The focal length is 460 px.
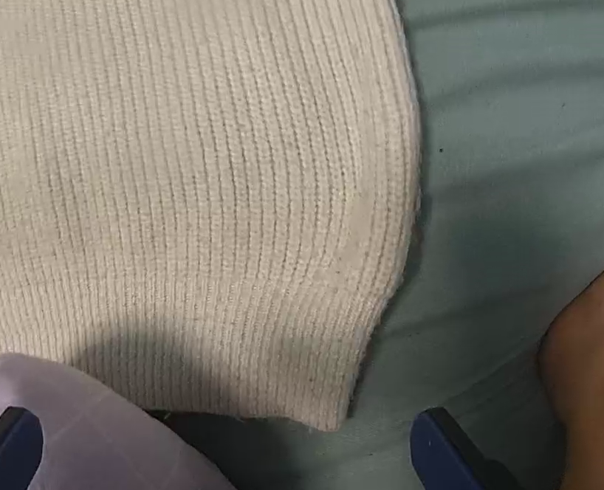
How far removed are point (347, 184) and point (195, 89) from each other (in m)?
0.085

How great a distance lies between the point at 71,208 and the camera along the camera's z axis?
0.226 metres

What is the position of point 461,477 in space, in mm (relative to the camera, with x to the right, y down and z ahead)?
(37, 49, 85)

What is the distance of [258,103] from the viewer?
20.4cm

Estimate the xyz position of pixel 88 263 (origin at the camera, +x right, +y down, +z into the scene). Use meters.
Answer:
(-0.117, 0.009, 0.231)

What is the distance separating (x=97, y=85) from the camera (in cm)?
21.2

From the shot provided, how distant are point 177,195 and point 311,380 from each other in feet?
0.374

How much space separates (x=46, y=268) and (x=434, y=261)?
21.2 cm

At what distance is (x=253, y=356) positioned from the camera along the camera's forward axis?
8.79 inches

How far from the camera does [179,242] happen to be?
0.731ft

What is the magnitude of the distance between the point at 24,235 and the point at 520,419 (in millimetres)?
305

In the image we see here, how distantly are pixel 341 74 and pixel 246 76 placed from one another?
0.044 m

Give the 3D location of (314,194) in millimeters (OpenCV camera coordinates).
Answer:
(6, -23, 210)

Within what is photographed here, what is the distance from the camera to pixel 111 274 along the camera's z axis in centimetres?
23.0

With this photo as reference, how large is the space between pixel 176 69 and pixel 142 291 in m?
0.116

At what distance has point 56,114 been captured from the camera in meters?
0.216

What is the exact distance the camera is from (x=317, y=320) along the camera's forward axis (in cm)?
21.6

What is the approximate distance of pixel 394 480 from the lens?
0.230m
